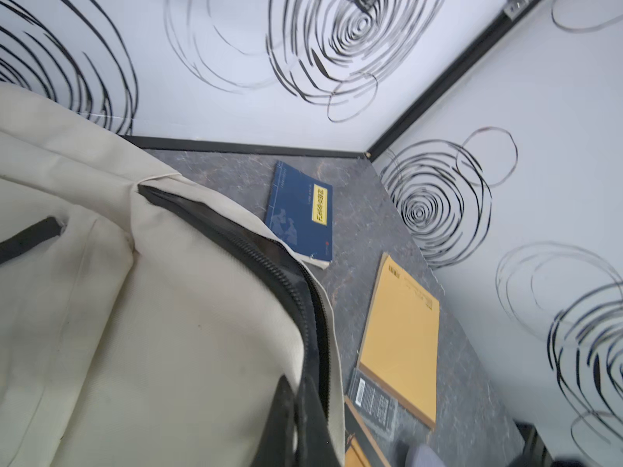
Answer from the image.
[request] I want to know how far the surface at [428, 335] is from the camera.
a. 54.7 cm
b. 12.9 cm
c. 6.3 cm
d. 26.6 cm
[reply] a
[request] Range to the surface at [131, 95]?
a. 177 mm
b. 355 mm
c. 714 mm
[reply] b
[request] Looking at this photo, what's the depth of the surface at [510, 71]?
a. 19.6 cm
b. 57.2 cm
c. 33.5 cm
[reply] b
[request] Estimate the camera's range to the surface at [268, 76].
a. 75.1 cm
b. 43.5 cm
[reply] b
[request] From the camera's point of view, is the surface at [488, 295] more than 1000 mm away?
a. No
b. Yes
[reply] a
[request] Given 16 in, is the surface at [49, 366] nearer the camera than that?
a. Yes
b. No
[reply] a
